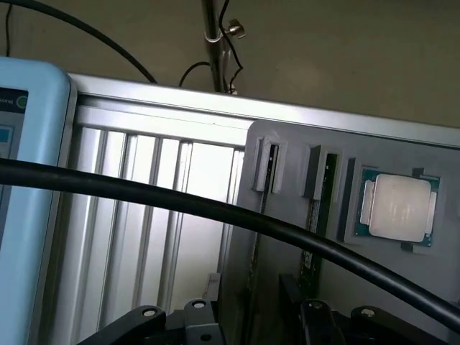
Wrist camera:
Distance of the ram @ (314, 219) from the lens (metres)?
around 0.191 m
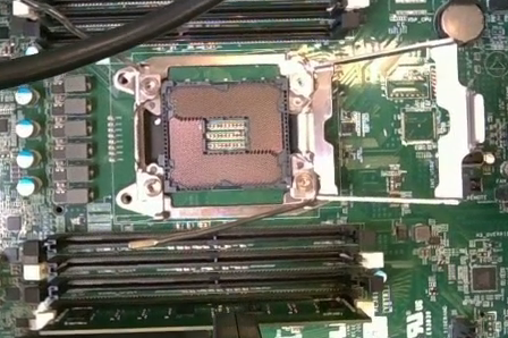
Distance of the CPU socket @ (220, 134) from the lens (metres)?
around 0.210 m
